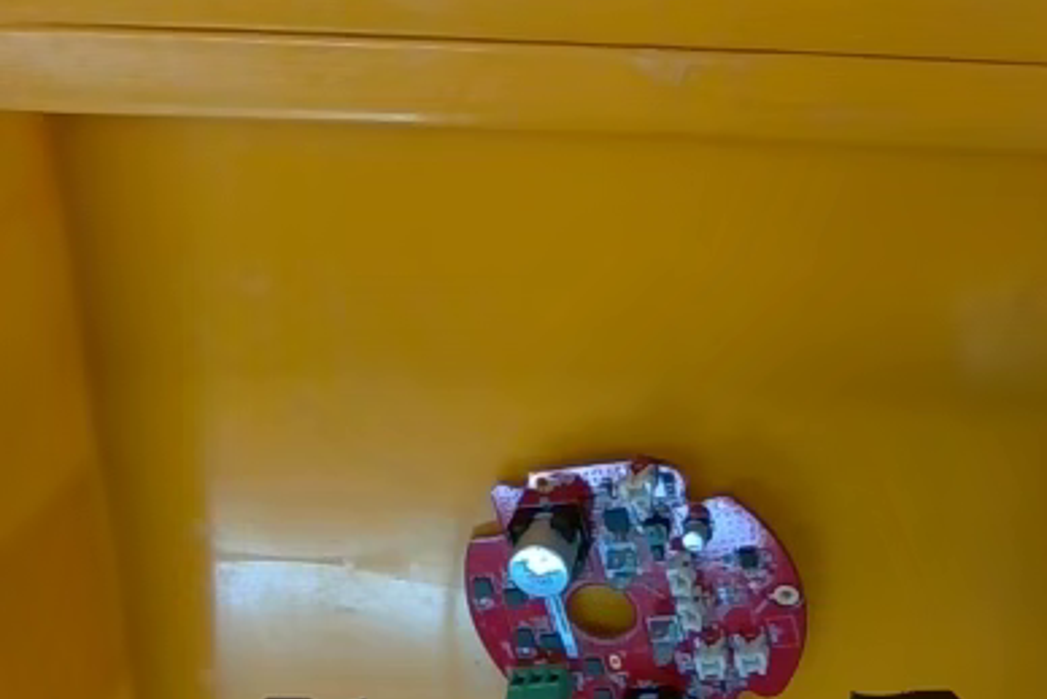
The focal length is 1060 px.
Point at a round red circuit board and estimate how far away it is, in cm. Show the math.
Location: (632, 613)
Edge pixels: (500, 487), (747, 693)
Apparent span = √((747 − 500)² + (693 − 487)²) = 322 px
Actual span ≈ 8.8 cm
Distance from the camera = focal length × actual span ÷ apparent span = 1060 × 8.8 ÷ 322 = 29.0 cm
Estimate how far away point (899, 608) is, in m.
0.294
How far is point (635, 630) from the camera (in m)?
0.285
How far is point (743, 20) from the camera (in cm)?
17.8
